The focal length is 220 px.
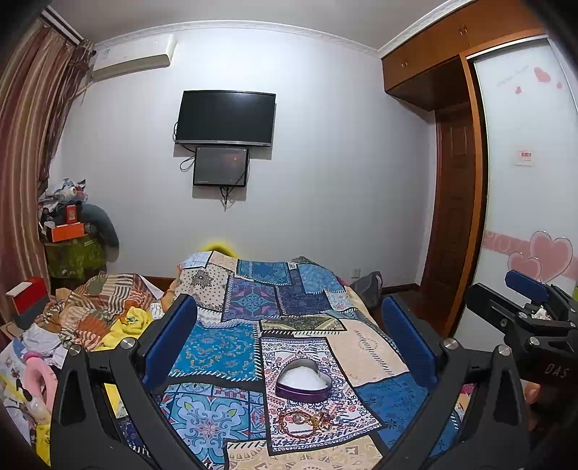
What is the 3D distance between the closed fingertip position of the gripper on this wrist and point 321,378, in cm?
33.5

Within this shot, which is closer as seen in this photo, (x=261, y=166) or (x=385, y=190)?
(x=261, y=166)

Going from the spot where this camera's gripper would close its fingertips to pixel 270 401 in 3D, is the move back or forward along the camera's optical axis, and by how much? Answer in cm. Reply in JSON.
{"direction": "forward", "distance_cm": 18.4}

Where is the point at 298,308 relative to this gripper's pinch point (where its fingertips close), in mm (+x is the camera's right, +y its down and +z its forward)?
(31, 252, 681)

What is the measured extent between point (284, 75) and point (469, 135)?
1761 mm

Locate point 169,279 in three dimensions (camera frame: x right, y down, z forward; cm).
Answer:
(-62.0, 23.9, 100.7)

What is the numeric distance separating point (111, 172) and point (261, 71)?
150.1 centimetres

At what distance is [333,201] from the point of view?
180.7 cm

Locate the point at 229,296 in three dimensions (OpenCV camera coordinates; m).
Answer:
(-0.226, 0.239, 0.793)

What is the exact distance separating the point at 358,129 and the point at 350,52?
867 millimetres

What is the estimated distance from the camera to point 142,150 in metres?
1.387

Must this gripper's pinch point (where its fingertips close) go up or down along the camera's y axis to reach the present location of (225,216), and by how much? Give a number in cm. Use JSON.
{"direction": "up", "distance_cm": 16.5}

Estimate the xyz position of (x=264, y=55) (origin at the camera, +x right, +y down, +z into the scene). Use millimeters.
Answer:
(-220, -1513, 1439)

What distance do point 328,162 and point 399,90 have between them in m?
1.069

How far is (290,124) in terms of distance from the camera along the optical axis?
161.3 centimetres

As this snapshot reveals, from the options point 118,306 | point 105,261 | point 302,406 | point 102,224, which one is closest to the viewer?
point 302,406

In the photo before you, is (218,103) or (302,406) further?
(218,103)

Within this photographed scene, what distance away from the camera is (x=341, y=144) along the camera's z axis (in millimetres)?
1730

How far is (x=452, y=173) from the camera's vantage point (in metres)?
1.693

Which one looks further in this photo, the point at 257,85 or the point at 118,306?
the point at 257,85

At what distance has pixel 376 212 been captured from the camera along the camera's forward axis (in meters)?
1.920

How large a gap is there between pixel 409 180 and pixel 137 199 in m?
2.459

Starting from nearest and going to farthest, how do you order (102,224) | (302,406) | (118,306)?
1. (302,406)
2. (118,306)
3. (102,224)

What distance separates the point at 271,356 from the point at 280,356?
0.021 meters

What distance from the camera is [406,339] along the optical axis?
8.2 cm

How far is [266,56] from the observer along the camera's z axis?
4.740ft

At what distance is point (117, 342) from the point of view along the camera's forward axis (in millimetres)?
446
